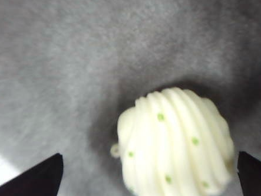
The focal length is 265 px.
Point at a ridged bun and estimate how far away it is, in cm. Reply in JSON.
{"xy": [175, 149], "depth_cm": 10.5}
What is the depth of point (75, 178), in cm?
14.2
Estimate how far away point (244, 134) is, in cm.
13.5
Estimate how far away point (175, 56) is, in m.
0.130
